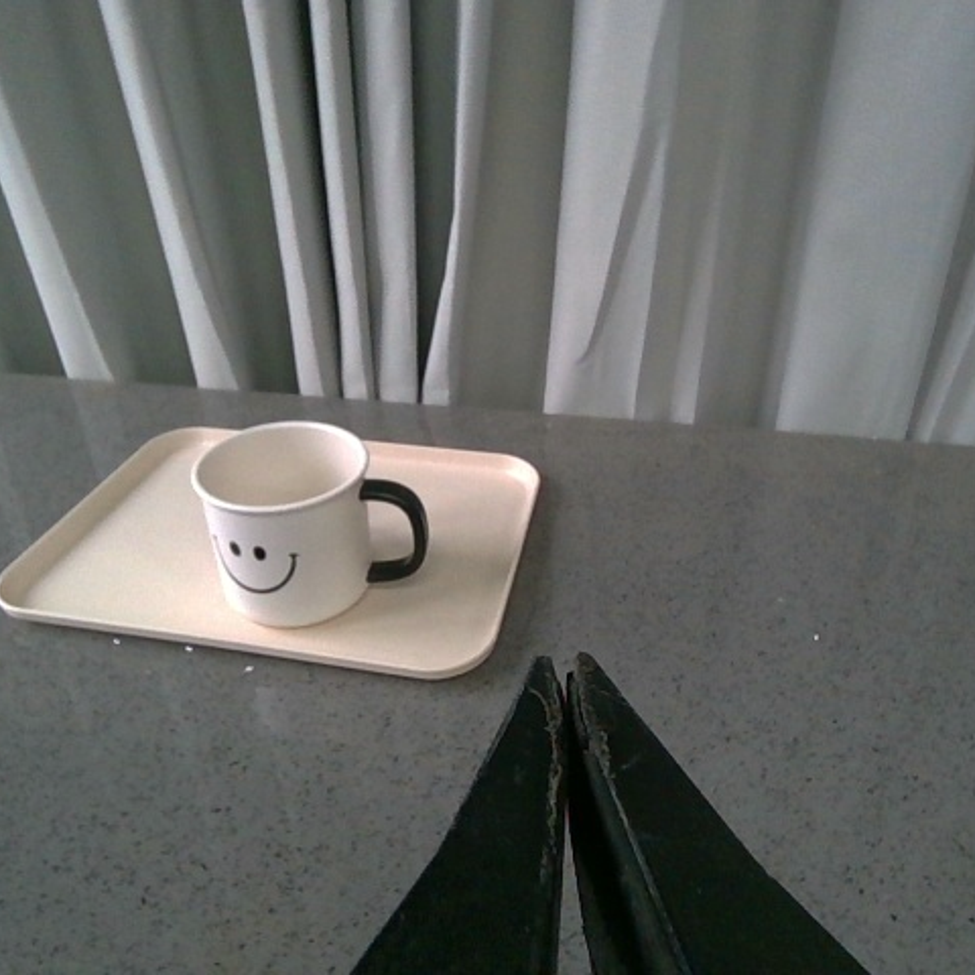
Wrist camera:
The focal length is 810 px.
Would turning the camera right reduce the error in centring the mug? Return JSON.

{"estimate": "no"}

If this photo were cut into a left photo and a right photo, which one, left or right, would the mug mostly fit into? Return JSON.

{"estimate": "left"}

